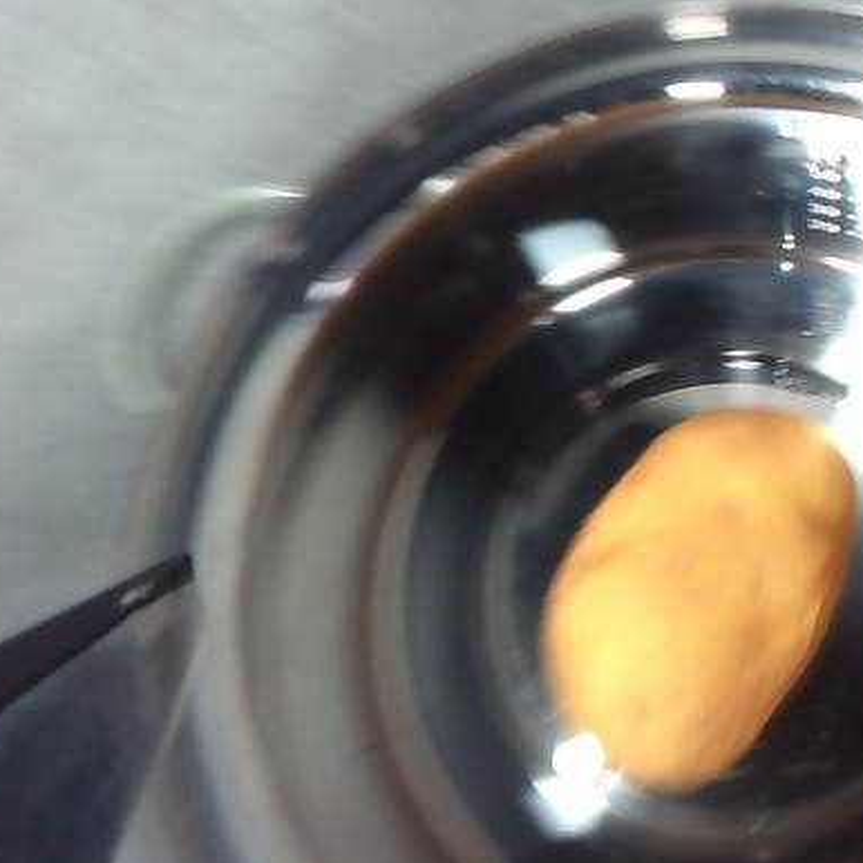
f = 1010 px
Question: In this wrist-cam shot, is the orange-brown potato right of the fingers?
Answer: yep

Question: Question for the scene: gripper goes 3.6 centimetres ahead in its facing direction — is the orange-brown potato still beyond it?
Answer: yep

